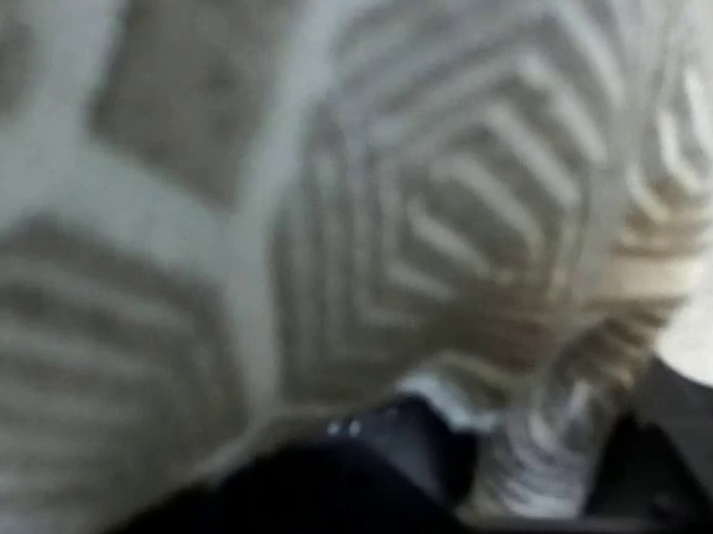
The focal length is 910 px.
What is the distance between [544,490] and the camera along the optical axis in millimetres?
94

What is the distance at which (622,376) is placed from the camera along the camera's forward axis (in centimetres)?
10.8

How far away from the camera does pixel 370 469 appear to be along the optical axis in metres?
0.10

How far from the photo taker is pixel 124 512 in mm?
88
